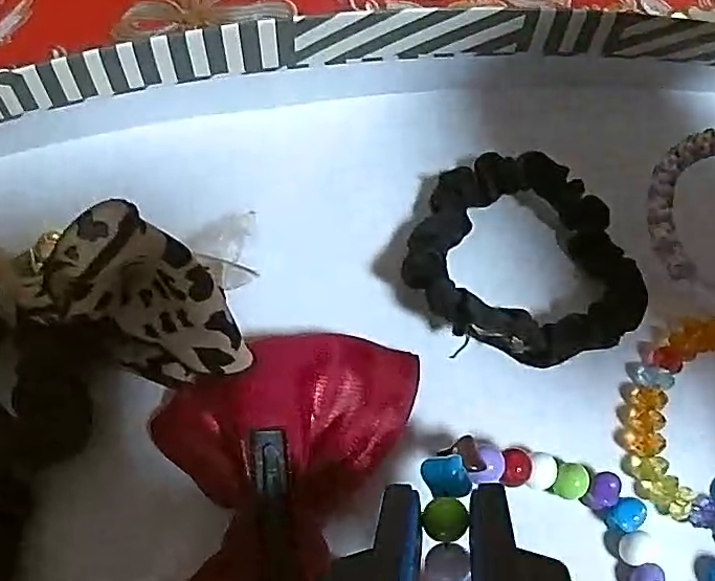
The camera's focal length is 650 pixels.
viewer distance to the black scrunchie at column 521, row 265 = 17.8 centimetres
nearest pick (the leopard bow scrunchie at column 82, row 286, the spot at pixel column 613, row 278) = the leopard bow scrunchie at column 82, row 286
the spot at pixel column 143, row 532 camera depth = 14.8 centimetres
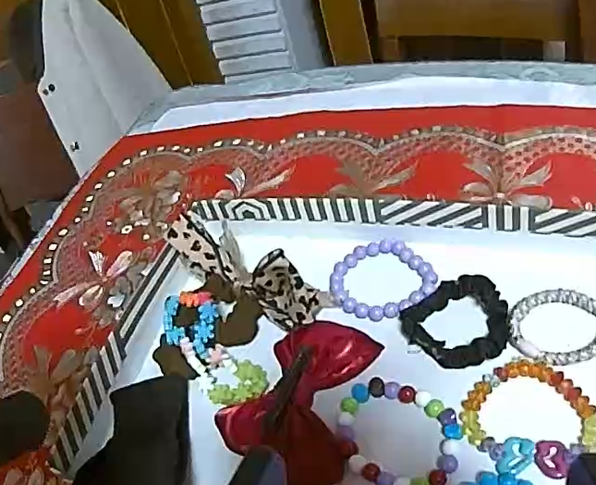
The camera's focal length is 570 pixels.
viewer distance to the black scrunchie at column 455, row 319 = 32.4 centimetres
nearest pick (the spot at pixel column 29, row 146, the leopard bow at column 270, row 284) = the leopard bow at column 270, row 284
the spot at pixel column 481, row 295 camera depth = 32.0 centimetres
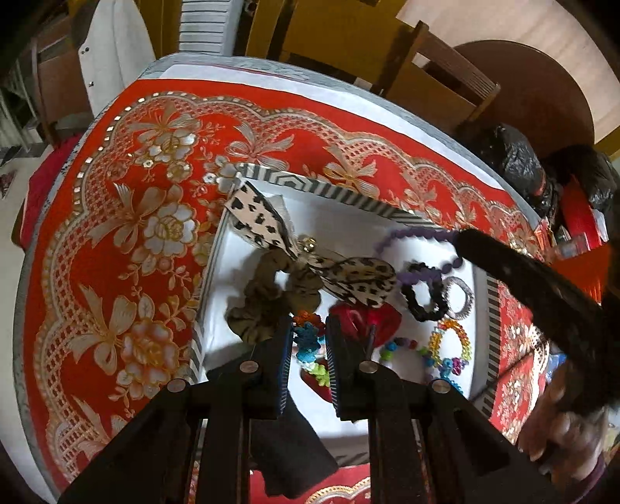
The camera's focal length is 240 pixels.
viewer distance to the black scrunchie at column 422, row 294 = 23.7 centimetres
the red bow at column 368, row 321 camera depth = 18.7 centimetres
